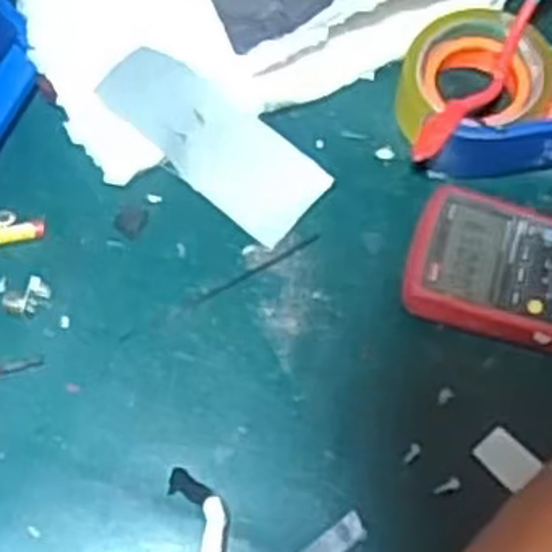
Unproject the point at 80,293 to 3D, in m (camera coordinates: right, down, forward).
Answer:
(-0.132, 0.012, 0.673)

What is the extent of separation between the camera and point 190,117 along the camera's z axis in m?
0.693

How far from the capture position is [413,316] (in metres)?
0.693

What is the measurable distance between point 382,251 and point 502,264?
0.085 metres

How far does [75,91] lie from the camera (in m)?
0.675

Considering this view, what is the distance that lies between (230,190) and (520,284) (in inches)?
7.76

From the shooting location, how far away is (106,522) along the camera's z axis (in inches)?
24.51

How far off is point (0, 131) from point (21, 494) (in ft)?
0.817

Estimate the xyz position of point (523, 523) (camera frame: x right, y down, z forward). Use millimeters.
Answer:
(95, 96, 409)

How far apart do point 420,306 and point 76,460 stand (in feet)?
0.786

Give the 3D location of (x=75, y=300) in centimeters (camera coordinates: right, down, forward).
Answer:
(-13.5, 1.6, 67.1)

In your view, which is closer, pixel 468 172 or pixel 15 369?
pixel 15 369

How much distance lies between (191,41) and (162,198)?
0.110 meters

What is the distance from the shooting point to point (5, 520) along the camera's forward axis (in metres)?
0.619

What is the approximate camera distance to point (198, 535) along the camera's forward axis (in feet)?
2.036

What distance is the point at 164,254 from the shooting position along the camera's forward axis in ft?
2.268

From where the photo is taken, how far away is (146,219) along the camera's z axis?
0.698 meters

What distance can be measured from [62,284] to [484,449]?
0.292 m

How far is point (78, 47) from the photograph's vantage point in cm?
68.4
